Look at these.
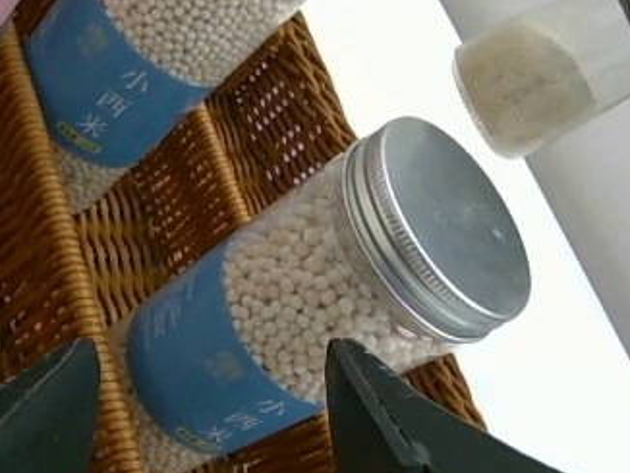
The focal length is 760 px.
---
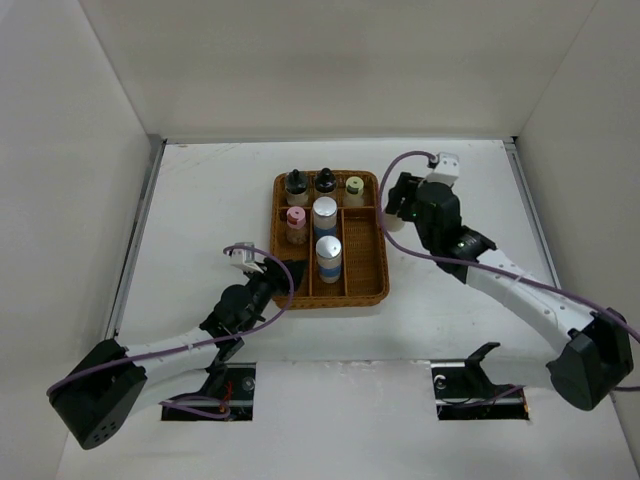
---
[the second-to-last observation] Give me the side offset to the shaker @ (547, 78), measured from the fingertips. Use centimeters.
13.7 cm right
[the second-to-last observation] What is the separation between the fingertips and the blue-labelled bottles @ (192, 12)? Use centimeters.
11.8 cm
